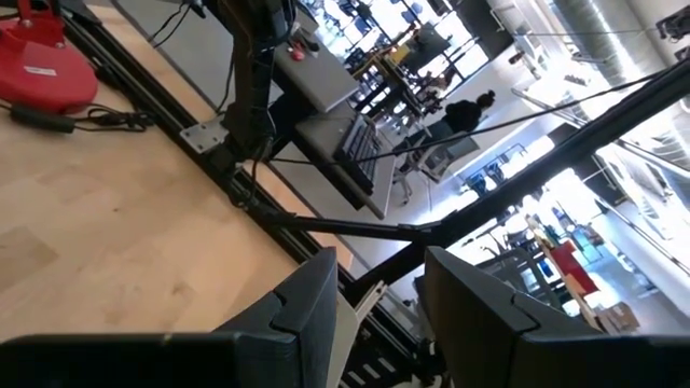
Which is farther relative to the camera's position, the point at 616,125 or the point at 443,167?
the point at 443,167

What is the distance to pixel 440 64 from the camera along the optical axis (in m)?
4.165

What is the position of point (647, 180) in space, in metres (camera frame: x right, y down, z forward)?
(3.659, -0.208, 4.217)

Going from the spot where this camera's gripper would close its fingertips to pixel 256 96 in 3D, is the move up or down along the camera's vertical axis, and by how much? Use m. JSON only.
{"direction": "up", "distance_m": 0.166}

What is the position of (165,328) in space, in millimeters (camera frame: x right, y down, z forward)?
(-217, 155, 412)

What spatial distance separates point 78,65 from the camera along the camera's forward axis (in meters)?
0.514

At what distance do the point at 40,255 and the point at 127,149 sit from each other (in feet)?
0.712

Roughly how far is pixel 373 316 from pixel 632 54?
418.6 cm

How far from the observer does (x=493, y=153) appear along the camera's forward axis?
4737 millimetres

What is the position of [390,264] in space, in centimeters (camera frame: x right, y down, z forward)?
(8.1, 12.7, 66.0)

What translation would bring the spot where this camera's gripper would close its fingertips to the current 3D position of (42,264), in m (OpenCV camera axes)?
(-0.324, 0.050, 0.246)

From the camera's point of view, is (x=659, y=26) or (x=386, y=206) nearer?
(x=386, y=206)

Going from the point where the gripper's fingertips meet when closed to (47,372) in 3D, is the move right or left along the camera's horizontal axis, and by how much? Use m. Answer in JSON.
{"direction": "left", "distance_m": 0.042}

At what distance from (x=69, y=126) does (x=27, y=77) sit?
0.251ft

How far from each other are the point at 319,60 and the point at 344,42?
10.285ft

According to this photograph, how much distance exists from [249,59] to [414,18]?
425.4 centimetres

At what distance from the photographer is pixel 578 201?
15.569 ft

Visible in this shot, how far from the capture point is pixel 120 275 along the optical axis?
0.409m

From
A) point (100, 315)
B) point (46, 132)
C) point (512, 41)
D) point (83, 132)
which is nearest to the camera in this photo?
point (100, 315)

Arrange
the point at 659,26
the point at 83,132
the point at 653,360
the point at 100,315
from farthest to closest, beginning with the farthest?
the point at 659,26 > the point at 83,132 > the point at 100,315 > the point at 653,360

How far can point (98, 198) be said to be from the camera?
44.5cm

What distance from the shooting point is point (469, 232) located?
60.0 cm

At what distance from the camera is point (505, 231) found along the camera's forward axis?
436.7cm

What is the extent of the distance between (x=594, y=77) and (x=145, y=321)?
488.0 centimetres

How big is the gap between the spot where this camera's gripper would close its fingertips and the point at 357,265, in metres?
0.704

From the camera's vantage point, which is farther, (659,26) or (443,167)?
(443,167)

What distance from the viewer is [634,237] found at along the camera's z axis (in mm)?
4331
